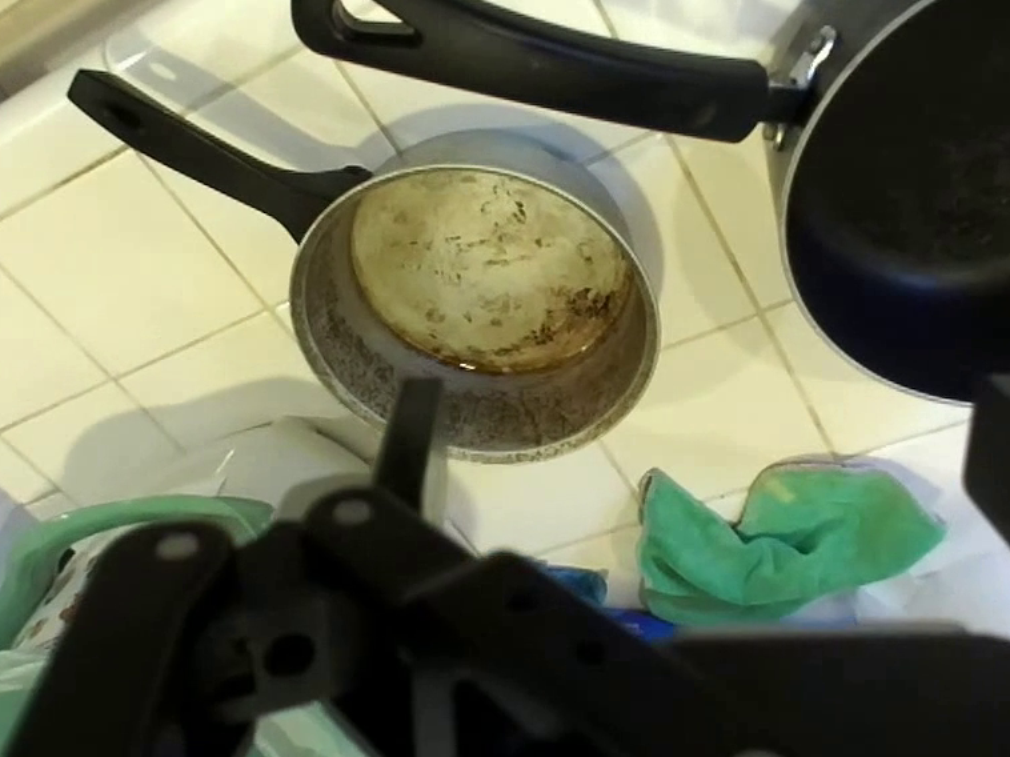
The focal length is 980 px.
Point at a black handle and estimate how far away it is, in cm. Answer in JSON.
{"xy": [284, 193], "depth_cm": 43.4}
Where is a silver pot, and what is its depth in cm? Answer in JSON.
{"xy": [473, 287], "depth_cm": 49.2}
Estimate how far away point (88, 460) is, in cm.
59.5
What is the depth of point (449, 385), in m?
0.51
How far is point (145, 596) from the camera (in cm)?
9.9
